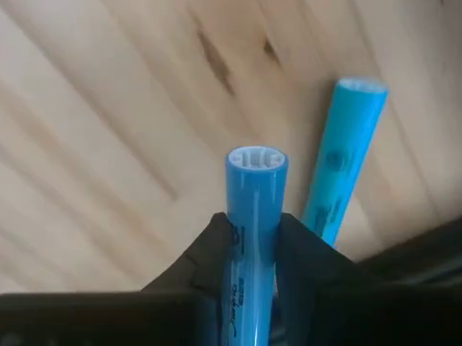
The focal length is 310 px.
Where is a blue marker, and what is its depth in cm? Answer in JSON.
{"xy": [360, 94], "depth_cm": 10.7}
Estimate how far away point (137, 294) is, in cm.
3.5
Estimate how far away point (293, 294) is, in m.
0.076
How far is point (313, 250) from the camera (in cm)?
7.6
